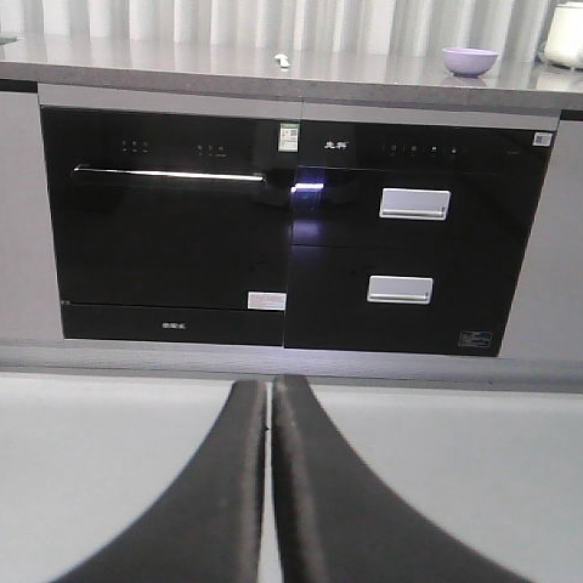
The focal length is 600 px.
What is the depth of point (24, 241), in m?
1.490
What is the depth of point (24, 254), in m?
1.507
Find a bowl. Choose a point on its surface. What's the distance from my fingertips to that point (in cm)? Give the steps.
Where the fingertips would meet: pixel (263, 417), depth: about 12.0 cm
Bowl: pixel (463, 61), depth: about 144.8 cm
Ahead = object depth - fingertip depth = 144.8 - 12.0 = 132.8 cm
Right of the fingertips: about 48.1 cm
Down from the fingertips: about -52.4 cm
Distance = sqrt(ahead^2 + right^2 + down^2) = sqrt(132.8^2 + 48.1^2 + (-52.4)^2) = 150.6 cm
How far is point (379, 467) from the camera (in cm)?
140.2
